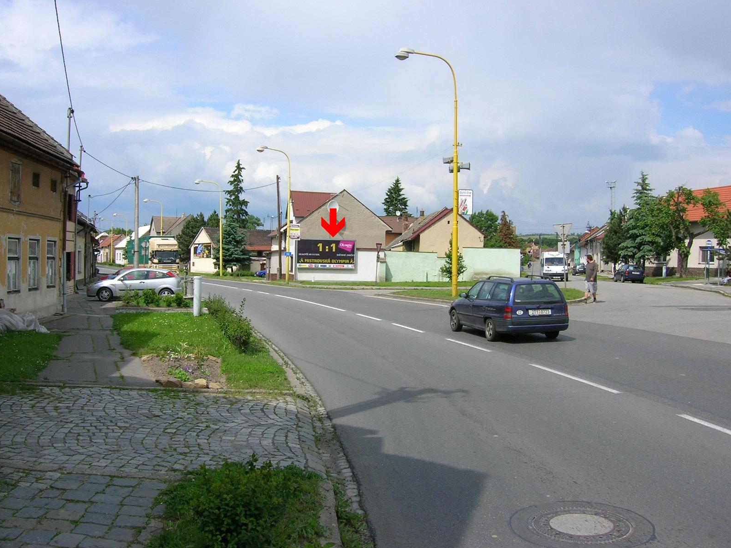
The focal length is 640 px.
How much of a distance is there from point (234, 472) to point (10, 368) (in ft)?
22.2

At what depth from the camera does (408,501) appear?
5.18 meters

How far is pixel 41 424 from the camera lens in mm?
6781

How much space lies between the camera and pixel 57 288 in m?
20.1

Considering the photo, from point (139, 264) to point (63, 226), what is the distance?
3782 centimetres

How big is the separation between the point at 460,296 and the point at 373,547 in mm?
13672

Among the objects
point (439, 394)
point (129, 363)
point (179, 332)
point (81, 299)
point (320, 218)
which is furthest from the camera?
point (320, 218)

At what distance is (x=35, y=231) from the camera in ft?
59.4

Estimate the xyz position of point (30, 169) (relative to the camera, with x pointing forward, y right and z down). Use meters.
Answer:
(17.71, -9.24, -2.89)

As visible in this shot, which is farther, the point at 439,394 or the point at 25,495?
the point at 439,394

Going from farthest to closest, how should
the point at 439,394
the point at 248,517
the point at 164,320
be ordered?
the point at 164,320 → the point at 439,394 → the point at 248,517

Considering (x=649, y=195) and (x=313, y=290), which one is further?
(x=649, y=195)

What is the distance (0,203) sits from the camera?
1586 cm

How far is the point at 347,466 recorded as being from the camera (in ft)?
20.5

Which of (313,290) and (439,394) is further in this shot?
(313,290)

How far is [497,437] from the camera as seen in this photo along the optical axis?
6954mm

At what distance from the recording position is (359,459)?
6.41m

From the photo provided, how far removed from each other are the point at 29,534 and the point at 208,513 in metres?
1.14

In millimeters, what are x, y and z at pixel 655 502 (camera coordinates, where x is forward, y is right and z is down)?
(4947, 2239, 1762)

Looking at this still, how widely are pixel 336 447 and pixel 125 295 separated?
18.3 m

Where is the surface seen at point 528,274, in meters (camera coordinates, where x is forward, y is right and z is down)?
(29.46, 7.48, 0.00)

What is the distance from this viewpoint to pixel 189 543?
3.93m

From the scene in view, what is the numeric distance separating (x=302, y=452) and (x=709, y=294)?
103 feet
